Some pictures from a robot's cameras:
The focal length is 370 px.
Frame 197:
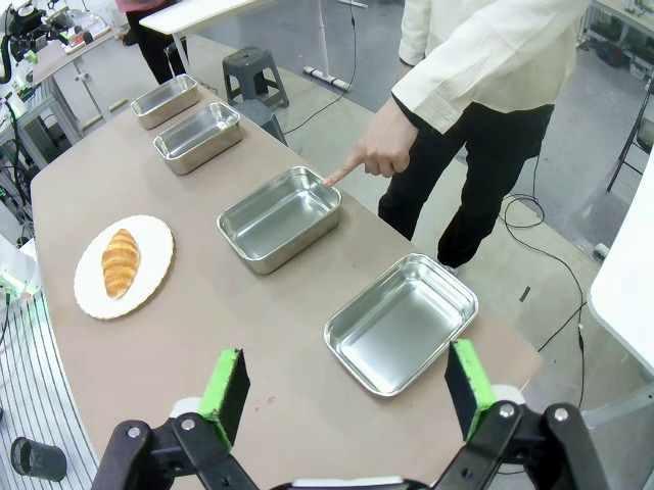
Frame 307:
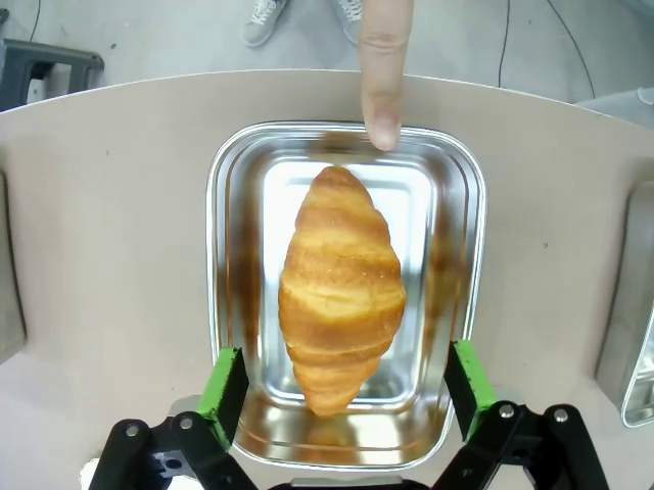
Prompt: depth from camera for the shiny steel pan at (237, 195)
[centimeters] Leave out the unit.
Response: 18

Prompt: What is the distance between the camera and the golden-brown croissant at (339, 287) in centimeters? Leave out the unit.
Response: 18

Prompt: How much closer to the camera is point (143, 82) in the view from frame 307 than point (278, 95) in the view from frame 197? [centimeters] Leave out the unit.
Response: 222

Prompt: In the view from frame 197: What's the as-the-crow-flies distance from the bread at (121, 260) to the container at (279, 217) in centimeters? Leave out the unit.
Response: 29

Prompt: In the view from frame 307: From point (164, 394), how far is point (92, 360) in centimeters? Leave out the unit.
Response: 7

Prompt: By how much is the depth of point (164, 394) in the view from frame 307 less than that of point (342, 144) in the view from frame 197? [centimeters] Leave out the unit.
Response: 188

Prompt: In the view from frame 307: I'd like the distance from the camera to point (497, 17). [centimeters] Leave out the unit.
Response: 95

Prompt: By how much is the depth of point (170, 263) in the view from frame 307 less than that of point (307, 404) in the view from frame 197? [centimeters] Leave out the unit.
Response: 22

